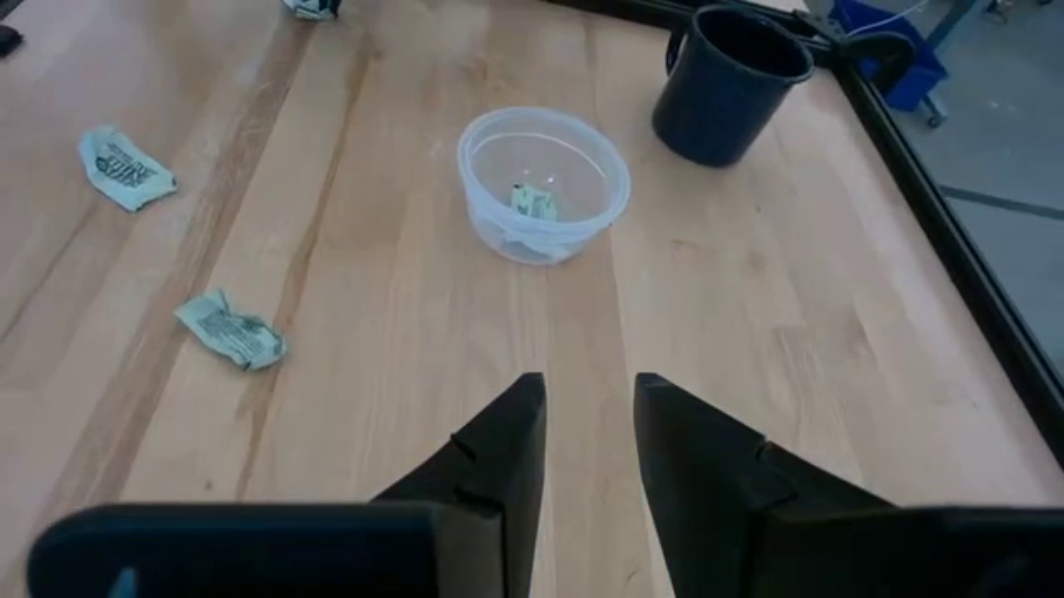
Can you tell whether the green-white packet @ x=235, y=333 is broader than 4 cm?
No

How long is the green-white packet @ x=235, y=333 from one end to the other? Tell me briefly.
That's around 5.4 cm.

